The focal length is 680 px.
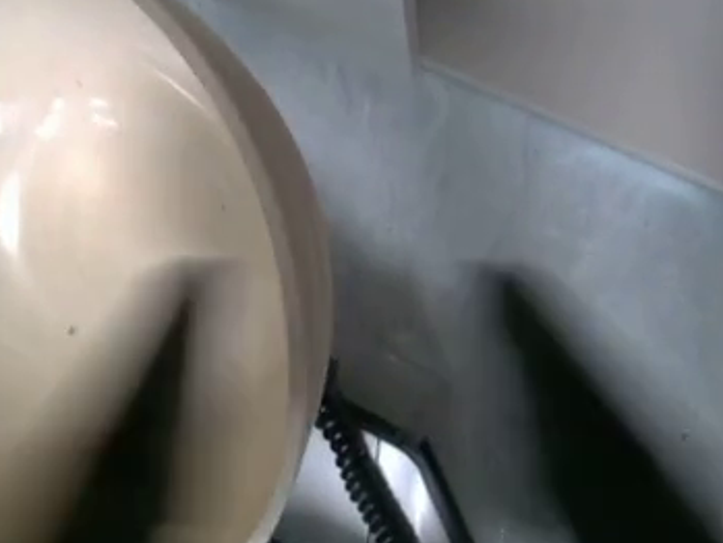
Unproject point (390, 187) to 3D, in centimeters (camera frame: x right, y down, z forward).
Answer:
(2.8, -8.3, 68.2)

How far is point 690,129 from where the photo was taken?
0.497m

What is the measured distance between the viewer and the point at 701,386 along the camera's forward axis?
63.6 cm

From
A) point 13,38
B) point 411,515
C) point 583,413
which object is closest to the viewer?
point 13,38

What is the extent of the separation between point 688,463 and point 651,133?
0.320m

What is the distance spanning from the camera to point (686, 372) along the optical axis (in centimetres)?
63.8

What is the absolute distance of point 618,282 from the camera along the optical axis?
2.126ft

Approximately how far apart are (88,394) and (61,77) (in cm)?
6.9

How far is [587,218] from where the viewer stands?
0.653m

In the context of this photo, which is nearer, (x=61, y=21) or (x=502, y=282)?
(x=61, y=21)

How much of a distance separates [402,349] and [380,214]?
137mm

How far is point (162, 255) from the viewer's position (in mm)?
146

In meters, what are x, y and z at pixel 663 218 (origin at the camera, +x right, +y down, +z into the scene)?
(0.274, -0.048, 0.642)

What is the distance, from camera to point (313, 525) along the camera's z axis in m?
0.453

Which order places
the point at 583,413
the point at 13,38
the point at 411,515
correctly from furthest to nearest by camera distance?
the point at 583,413 → the point at 411,515 → the point at 13,38

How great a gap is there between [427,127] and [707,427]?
0.380 metres

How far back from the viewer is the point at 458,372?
2.204 feet

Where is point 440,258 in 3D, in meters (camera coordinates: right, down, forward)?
(0.076, -0.013, 0.675)

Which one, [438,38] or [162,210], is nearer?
[162,210]

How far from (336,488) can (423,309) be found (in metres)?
0.269

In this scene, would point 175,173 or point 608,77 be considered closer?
point 175,173

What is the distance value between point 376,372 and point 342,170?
0.206m

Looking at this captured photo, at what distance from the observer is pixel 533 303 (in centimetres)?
66.1
